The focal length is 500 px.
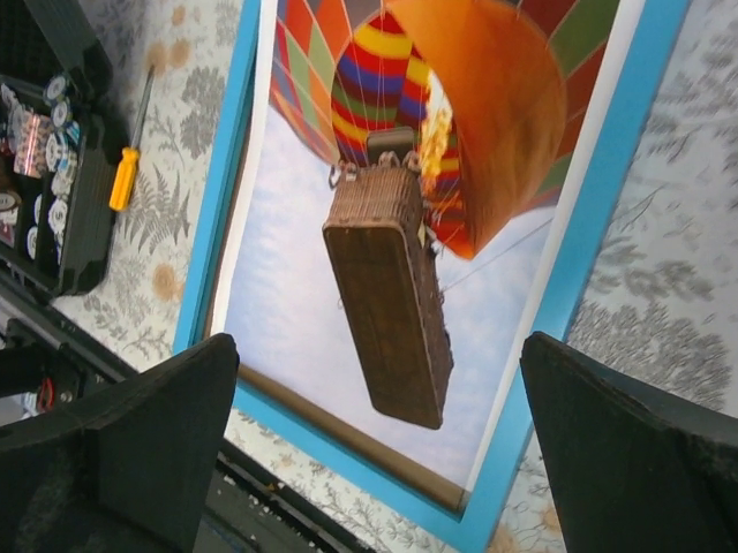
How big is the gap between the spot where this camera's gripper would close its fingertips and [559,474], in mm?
60

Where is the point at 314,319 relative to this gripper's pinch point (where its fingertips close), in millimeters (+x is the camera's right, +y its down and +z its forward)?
(-49, 17, 275)

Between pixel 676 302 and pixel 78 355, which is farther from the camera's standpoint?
pixel 78 355

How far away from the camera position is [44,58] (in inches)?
21.49

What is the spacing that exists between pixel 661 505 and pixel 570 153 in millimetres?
275

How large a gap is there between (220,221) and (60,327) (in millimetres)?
351

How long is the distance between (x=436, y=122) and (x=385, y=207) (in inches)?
2.86

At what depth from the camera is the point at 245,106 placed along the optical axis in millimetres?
447

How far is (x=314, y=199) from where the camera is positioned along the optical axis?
42.2cm

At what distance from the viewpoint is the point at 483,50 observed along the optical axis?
33.5cm

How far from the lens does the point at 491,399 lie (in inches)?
13.50

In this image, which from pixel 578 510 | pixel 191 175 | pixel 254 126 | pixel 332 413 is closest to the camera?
pixel 578 510

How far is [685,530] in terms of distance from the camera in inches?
2.69

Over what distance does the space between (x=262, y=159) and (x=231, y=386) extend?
1.123 feet

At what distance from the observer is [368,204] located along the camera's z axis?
1.285 feet

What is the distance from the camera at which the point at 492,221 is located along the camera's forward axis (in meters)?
0.339

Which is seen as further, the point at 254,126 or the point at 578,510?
the point at 254,126

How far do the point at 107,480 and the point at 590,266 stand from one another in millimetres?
284

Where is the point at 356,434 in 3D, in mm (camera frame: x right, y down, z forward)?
(-10, 128, 402)

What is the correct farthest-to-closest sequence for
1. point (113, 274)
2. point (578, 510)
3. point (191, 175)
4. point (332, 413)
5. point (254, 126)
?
point (113, 274)
point (191, 175)
point (254, 126)
point (332, 413)
point (578, 510)

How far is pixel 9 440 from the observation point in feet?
0.237

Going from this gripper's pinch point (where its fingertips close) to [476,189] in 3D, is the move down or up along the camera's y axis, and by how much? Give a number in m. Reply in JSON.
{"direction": "up", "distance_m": 0.080}

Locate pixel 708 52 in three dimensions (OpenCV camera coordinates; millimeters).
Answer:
(191, -126, 274)

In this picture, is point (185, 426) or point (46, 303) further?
point (46, 303)

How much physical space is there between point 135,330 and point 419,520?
15.30 inches

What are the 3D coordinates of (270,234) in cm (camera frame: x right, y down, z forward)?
(-8.8, -3.8, 45.0)

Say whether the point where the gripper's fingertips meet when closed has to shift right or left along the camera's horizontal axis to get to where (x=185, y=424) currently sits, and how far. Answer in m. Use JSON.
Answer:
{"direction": "left", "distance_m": 0.044}
